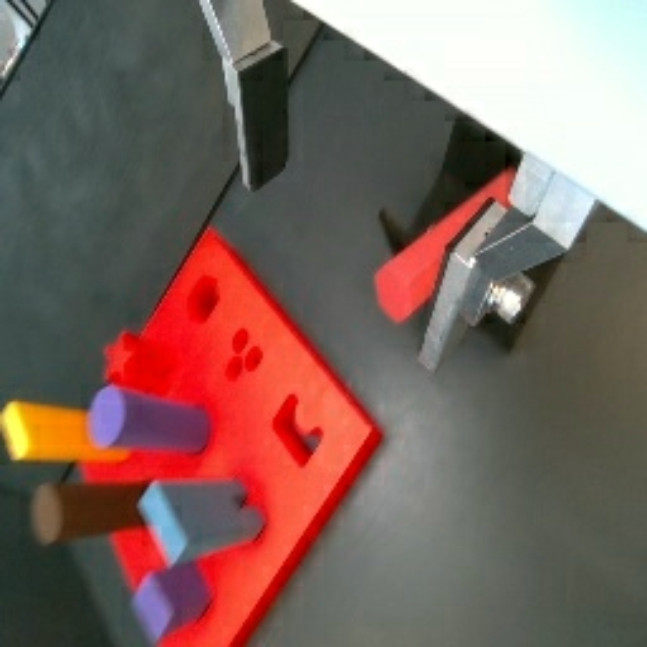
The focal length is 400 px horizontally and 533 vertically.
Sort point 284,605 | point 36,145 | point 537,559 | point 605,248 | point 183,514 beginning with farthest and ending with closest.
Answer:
point 36,145 → point 284,605 → point 605,248 → point 537,559 → point 183,514

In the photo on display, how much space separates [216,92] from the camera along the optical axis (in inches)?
17.37

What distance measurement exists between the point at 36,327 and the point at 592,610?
551 millimetres

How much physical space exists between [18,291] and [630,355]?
576mm

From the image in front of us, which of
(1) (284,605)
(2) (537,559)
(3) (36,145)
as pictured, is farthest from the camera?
(3) (36,145)

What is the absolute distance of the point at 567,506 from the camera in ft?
0.972

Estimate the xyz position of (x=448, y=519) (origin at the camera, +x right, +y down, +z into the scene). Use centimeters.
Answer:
(10.9, 11.9, 32.4)

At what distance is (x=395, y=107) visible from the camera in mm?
412

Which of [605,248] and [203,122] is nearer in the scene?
[605,248]

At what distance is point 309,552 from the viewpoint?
35.9cm

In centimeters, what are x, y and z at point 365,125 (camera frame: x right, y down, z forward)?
(5.3, -16.1, 42.2)

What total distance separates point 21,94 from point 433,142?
0.411m

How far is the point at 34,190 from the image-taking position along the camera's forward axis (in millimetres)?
409

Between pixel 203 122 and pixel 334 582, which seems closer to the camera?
pixel 334 582

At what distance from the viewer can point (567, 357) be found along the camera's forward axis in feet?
1.032

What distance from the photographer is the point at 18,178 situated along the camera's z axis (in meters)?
0.403

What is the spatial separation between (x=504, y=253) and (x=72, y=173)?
1.492ft

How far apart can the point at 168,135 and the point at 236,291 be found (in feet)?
0.556

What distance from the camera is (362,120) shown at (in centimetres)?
42.4

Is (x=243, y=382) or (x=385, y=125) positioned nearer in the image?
(x=243, y=382)

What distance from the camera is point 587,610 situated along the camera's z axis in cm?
28.1

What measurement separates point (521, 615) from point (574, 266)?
211mm

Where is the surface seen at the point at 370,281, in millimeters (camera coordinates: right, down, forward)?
(53, -33, 387)
